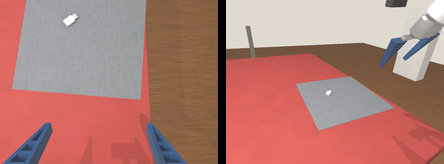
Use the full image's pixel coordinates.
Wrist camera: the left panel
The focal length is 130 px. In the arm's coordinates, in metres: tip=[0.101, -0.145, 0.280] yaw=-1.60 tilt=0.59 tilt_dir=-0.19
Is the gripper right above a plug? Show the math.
Plug: pixel (70, 20)
Going straight down, the gripper lands at: (96, 107)
Offset right in the image ~ -0.071 m
Offset up in the image ~ 0.223 m
Image right, in the arm's axes = (cos(yaw), sin(yaw)) = (cos(-1.60), sin(-1.60)) = (-0.029, -1.000)
Image up, in the arm's axes = (-sin(yaw), cos(yaw)) = (1.000, -0.029)
Move = offset right * image right + offset up * image up = -0.071 * (-0.029, -1.000) + 0.223 * (1.000, -0.029) = (0.225, 0.065) m
Target = tip + move = (0.101, -0.145) + (0.225, 0.065) = (0.326, -0.080) m
Length of the move = sqrt(0.225**2 + 0.065**2) = 0.234 m
Lined up (within 0.02 m)? 0.234 >= 0.02, so no
